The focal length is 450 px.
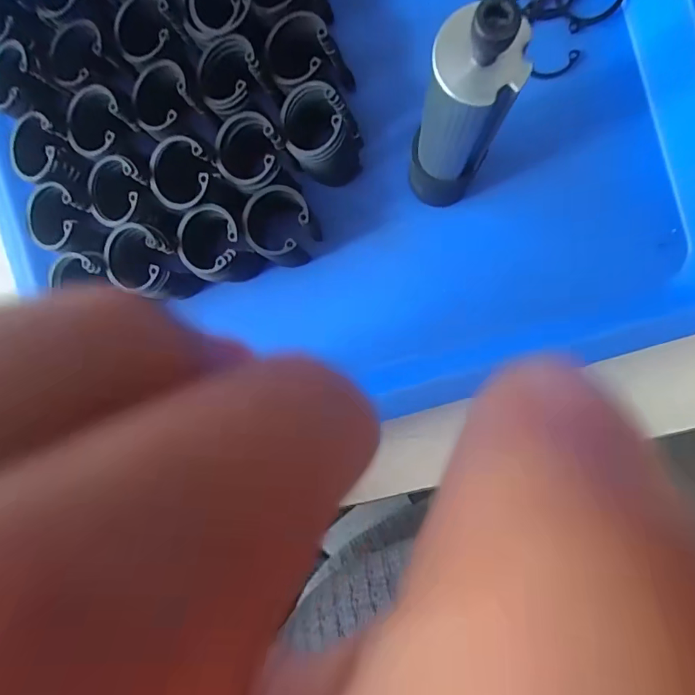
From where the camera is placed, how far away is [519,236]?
26.4cm

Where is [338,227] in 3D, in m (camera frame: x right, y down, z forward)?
(-0.005, -0.072, 0.268)

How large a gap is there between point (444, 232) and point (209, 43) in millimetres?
161

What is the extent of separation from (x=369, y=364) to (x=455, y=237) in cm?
9.2

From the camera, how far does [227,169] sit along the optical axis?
0.787 ft

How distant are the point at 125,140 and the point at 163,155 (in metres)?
0.023

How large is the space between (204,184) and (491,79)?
151 millimetres

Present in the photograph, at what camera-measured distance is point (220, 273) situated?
240 mm

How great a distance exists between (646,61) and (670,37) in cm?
1.5

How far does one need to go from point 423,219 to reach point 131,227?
0.533ft

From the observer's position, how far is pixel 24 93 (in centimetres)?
23.9

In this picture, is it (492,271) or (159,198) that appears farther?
(492,271)

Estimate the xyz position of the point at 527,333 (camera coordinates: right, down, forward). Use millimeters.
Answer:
(107, -9, 265)

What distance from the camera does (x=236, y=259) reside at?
9.33 inches

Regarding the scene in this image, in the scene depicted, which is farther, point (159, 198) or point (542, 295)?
point (542, 295)

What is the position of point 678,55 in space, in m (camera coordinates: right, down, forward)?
(0.167, -0.148, 0.221)

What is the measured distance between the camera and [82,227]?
24.6 cm

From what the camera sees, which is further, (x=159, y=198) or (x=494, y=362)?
(x=494, y=362)

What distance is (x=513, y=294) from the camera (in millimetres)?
268

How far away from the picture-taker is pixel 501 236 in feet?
0.869

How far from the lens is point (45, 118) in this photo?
23.8 cm
